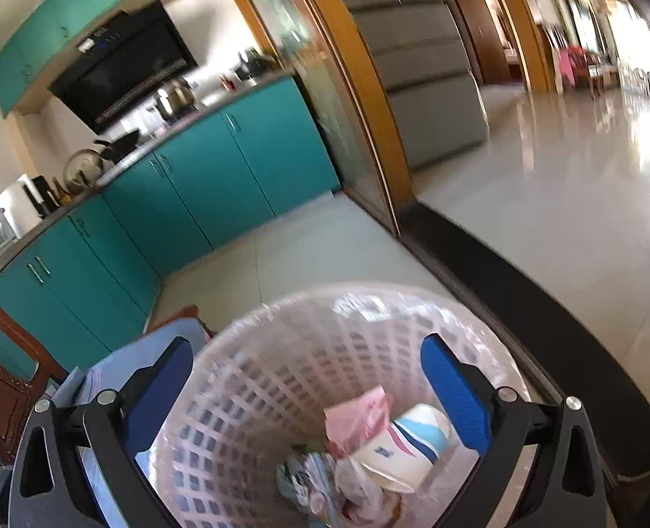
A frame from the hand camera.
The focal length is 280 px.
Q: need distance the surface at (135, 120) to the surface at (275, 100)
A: approx. 106 centimetres
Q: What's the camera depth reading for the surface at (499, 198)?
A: approx. 103 centimetres
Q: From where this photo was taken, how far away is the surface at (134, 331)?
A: approx. 108 centimetres
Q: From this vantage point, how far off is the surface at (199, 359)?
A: approx. 23 centimetres
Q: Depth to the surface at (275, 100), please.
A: approx. 123 centimetres
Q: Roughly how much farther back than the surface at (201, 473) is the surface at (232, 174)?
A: approx. 119 centimetres
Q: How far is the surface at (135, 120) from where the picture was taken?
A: approx. 136 centimetres
